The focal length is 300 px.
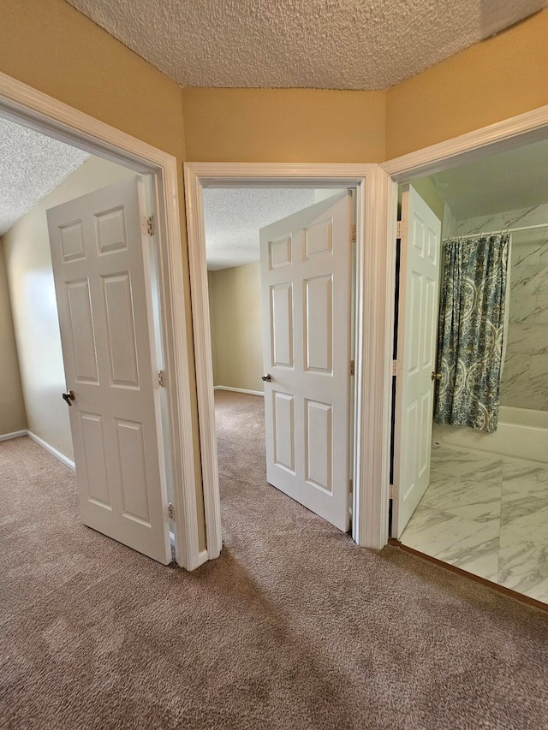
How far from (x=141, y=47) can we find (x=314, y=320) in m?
1.44

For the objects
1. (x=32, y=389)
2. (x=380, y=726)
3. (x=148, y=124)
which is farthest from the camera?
(x=32, y=389)

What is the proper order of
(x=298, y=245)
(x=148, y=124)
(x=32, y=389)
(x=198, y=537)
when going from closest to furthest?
1. (x=148, y=124)
2. (x=198, y=537)
3. (x=298, y=245)
4. (x=32, y=389)

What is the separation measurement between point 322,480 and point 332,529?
0.31 meters

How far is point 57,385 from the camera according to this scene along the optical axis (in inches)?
110

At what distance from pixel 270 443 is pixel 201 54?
2261 millimetres

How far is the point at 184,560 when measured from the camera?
1.63 metres

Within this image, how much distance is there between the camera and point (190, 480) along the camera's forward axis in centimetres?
155

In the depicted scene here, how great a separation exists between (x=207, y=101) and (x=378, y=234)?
102cm

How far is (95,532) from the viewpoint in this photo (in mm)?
1982

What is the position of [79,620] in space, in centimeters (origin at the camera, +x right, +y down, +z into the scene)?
(-91, 119, 138)

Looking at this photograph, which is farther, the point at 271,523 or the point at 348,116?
the point at 271,523

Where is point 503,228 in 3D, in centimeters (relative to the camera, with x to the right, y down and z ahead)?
(249, -149, 323)

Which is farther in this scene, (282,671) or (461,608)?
(461,608)

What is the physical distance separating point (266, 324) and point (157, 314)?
1.00 metres

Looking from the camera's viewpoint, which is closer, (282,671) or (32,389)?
(282,671)

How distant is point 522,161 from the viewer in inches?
80.7

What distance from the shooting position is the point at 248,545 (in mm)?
1816

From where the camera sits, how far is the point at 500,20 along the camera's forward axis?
1.10 metres

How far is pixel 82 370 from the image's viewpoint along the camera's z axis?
69.7 inches

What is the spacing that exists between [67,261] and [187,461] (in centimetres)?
134

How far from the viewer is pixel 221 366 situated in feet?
20.7

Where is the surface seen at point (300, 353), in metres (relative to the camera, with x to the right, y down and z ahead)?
(0.18, -0.08, 2.01)
